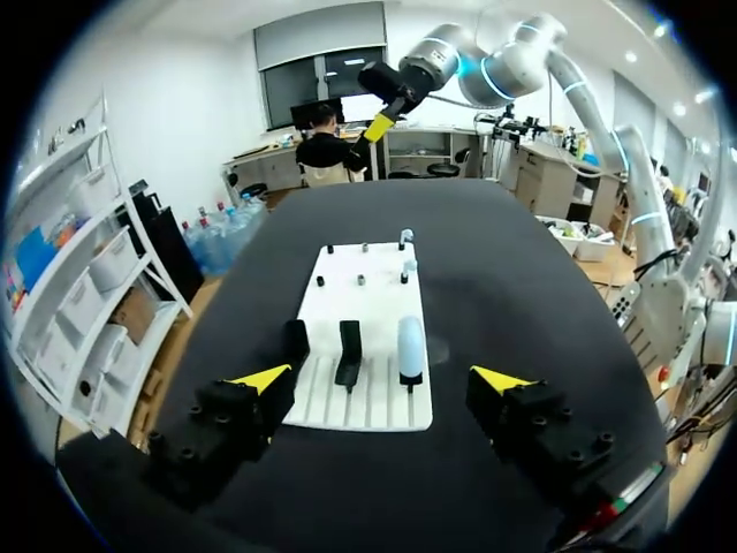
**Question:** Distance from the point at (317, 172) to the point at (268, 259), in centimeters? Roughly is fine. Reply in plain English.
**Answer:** Straight-line distance, the point at (268, 259) to the point at (317, 172): 136 cm.

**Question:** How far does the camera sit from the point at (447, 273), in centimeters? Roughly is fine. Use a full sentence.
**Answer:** The camera is separated from the point at (447, 273) by 35 cm.

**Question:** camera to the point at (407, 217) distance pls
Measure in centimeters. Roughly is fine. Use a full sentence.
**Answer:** The point at (407, 217) sits 50 cm from the camera.

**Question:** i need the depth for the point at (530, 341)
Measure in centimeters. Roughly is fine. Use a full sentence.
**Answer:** Looking through the camera, the point at (530, 341) is about 25 cm away.

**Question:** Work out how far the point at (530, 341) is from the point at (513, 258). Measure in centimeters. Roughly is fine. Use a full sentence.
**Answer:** Going straight from the point at (530, 341) to the point at (513, 258) covers 17 cm.

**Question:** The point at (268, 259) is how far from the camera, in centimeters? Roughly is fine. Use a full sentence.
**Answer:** From where the picture was taken, the point at (268, 259) is about 42 cm away.

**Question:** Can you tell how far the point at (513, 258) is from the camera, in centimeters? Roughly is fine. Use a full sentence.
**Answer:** The point at (513, 258) appears at a camera distance of 37 cm.

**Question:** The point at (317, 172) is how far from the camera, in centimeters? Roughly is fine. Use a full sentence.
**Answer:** Looking through the camera, the point at (317, 172) is about 154 cm away.

